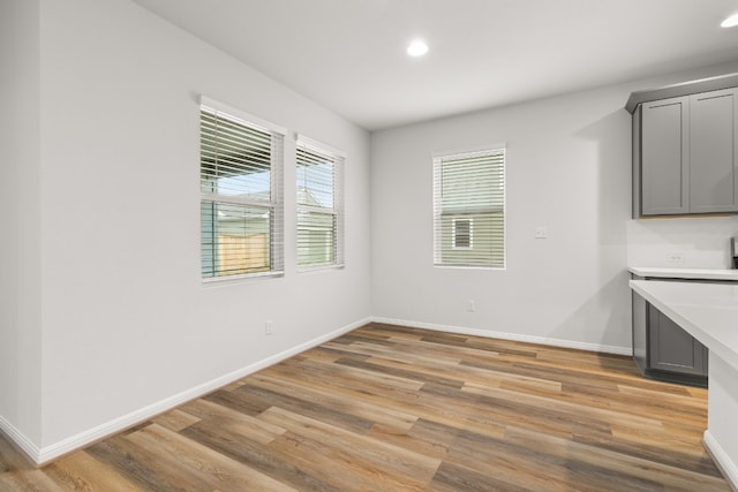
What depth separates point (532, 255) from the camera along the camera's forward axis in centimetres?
394

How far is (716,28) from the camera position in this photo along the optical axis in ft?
8.44

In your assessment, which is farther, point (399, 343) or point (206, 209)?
point (399, 343)

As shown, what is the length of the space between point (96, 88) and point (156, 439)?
6.78ft

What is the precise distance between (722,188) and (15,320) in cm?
496

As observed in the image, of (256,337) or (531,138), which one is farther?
(531,138)

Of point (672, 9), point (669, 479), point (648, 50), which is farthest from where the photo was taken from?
point (648, 50)

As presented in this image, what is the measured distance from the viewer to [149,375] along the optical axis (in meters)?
2.35

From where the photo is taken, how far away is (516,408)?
7.99 ft

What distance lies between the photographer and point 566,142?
372 centimetres

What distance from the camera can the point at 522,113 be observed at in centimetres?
395

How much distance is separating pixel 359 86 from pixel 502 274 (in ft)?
8.39

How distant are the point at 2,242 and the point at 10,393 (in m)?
0.88

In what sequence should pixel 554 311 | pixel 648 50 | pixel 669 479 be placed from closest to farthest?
pixel 669 479, pixel 648 50, pixel 554 311

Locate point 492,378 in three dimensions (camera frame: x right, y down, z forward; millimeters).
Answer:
(1021, 1093, 2961)

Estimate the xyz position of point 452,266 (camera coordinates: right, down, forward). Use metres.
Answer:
(1.03, 0.26, 4.43)

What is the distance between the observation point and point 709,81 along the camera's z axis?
284cm

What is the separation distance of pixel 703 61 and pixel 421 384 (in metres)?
3.63

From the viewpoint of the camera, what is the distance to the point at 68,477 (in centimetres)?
176

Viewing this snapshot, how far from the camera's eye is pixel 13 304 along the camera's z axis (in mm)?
2043

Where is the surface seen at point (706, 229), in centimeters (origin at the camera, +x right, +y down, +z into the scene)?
(297, -14, 316)

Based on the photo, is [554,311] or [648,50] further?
[554,311]

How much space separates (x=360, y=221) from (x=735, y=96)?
11.9ft
